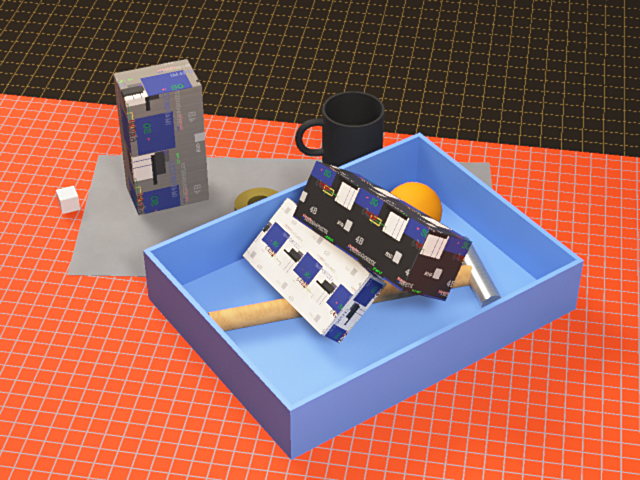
1. Work out how far the box seen at (162, 136) is from the camera's viewpoint. Roughly is fine. Say it as you would aloud.
one hundred sixty-five centimetres
2. Please tell me the depth of the surface at (274, 201) as seen from the camera. Roughly is fine. Say it as you would aloud.
one hundred sixty-three centimetres
3. In terms of depth, which comes first from the camera: the surface at (623, 36) or the block seen at (68, 199)?
the block seen at (68, 199)
4. Between the surface at (29, 224) and the surface at (82, 445), which is further from where the shot was taken?
the surface at (29, 224)
5. Camera distance of the surface at (372, 189)? Roughly is fine. Say it as you would aloud.
one hundred fifty-four centimetres
6. Distance, the surface at (172, 150) to the box seen at (162, 136)? Roughly is fine. Say it as you would aloud.
three centimetres
7. Tell me the distance between the camera and the mug seen at (346, 137). Roughly is fine. Say it as you would aloud.
one hundred seventy-three centimetres
